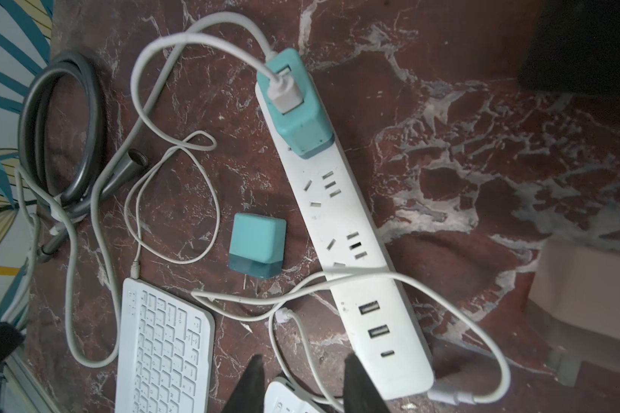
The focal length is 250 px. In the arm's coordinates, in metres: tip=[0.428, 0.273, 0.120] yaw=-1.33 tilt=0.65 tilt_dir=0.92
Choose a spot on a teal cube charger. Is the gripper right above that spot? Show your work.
Teal cube charger: at (259, 233)
Where the gripper would land: (353, 311)
Error right in the image ≈ -0.074 m
Error up in the image ≈ 0.046 m
Image right, in the arm's axes = (cos(yaw), sin(yaw)) = (cos(-1.33), sin(-1.33)) = (0.238, -0.971)
Image up, in the arm's axes = (-sin(yaw), cos(yaw)) = (0.971, 0.238)
Move = error right · image right + error up · image up = -0.074 · (0.238, -0.971) + 0.046 · (0.971, 0.238) = (0.027, 0.083) m
Target = tip + move = (0.428, 0.273) + (0.027, 0.083) = (0.455, 0.356) m
Distance to move = √(0.027² + 0.083²) = 0.087 m
Lined up (within 0.02 m)? 0.087 ≥ 0.02, so no
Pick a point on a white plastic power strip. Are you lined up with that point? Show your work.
White plastic power strip: at (385, 335)
Where the gripper would land: (353, 311)
Error right in the image ≈ 0.020 m
Error up in the image ≈ -0.011 m
Image right, in the arm's axes = (cos(yaw), sin(yaw)) = (cos(-1.33), sin(-1.33)) = (0.238, -0.971)
Image up, in the arm's axes = (-sin(yaw), cos(yaw)) = (0.971, 0.238)
Move = error right · image right + error up · image up = 0.020 · (0.238, -0.971) + (-0.011) · (0.971, 0.238) = (-0.006, -0.022) m
Target = tip + move = (0.428, 0.273) + (-0.006, -0.022) = (0.422, 0.251) m
Distance to move = √((-0.006)² + (-0.022)²) = 0.023 m
Lined up (within 0.02 m)? 0.023 ≥ 0.02, so no
